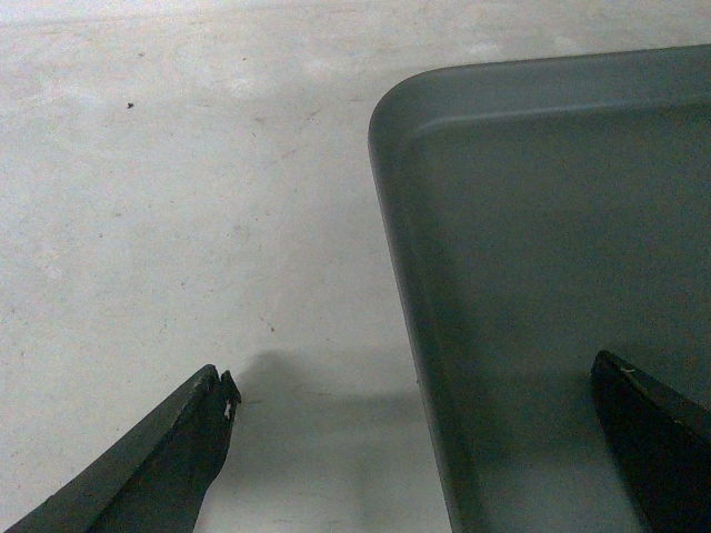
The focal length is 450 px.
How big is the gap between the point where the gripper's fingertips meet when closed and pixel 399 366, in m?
0.012

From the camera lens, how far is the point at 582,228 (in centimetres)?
13.2

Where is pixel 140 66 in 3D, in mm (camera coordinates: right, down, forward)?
(-93, -88, 188)

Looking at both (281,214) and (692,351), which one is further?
(281,214)

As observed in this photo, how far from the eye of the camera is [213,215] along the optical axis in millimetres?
141

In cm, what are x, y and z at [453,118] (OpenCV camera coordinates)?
(3.2, -5.5, 15.6)

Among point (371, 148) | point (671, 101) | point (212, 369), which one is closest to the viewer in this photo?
point (212, 369)

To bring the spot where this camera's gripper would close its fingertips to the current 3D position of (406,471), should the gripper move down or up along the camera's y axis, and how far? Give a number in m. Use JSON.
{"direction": "down", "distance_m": 0.021}

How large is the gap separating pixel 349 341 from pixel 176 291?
2.02 inches

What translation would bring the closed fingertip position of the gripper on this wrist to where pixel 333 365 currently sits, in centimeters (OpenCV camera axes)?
(-1.6, 0.0, 1.3)

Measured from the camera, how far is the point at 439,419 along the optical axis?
0.328ft

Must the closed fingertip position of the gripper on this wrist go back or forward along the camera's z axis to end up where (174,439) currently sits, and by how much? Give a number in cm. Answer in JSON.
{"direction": "back", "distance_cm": 2.3}

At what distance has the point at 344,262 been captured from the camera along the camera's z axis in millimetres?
131

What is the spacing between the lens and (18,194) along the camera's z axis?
0.147 meters

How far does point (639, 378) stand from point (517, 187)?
7.3 centimetres

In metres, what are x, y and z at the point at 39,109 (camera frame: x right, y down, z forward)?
(-0.125, -0.064, 0.173)

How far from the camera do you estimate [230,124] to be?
0.166 metres

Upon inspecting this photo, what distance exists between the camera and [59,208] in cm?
14.4

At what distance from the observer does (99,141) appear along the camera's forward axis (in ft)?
0.532

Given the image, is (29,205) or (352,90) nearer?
(29,205)

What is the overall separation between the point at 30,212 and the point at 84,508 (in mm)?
117

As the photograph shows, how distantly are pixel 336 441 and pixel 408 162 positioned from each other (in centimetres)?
8.9

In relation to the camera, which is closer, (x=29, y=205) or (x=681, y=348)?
(x=681, y=348)

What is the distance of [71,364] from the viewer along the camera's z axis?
11.4 centimetres

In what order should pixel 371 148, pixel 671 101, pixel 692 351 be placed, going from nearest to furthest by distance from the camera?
pixel 692 351 < pixel 371 148 < pixel 671 101

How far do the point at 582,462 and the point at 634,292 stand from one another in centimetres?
5.0

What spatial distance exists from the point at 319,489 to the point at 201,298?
60mm
